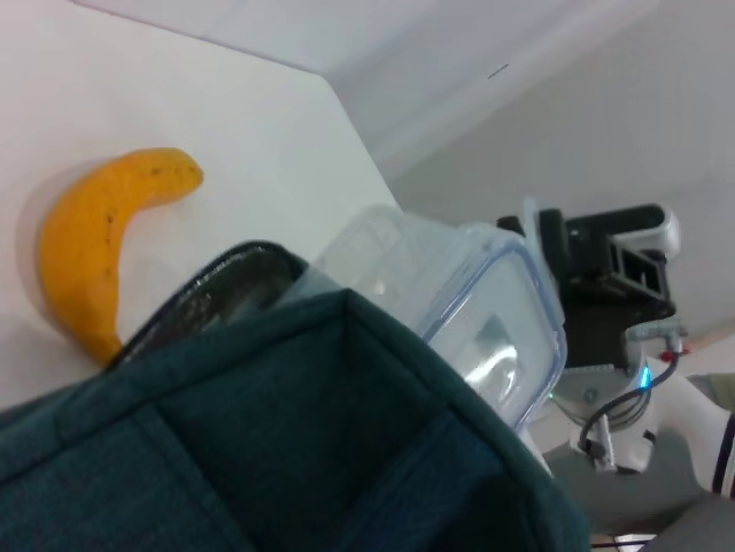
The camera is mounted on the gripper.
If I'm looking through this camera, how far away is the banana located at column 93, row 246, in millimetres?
about 359 mm
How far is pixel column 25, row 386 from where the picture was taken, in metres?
about 0.322 m
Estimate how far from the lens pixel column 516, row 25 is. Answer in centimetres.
about 104.2 cm
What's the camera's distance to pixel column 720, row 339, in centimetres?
about 151.7 cm
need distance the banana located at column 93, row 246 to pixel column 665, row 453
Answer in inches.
about 29.8 in
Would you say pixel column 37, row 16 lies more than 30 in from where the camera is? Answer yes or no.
no
